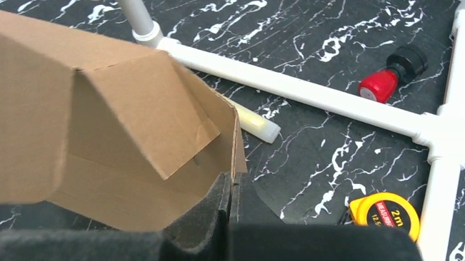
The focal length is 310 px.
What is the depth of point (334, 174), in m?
0.33
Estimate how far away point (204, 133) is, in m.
0.19
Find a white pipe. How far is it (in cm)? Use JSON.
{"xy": [388, 118], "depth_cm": 32.7}
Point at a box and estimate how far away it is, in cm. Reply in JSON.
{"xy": [33, 105], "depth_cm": 11.7}
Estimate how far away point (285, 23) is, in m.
0.43
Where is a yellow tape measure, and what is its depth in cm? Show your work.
Location: (382, 209)
Opposite edges: (351, 202), (419, 221)
Span in pixels = sqrt((419 - 351)^2 + (221 - 202)^2) = 71 px
Physical span: about 6.3 cm
Distance = focal length * physical span / span in pixels = 310 * 6.3 / 71 = 27.5 cm
